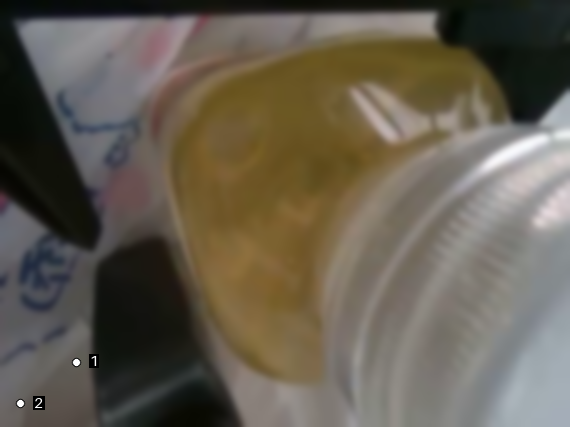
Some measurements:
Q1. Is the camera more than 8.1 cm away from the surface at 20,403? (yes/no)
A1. Yes.

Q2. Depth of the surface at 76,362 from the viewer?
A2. 18.9 cm.

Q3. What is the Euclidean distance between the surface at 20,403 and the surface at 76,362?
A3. 3.1 cm.

